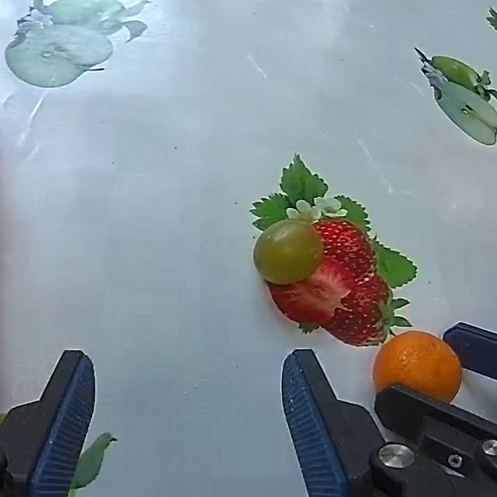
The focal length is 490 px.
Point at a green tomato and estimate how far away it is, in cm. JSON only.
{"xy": [288, 250], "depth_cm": 18.5}
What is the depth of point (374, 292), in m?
0.20
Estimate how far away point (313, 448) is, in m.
0.09
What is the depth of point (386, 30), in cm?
32.1
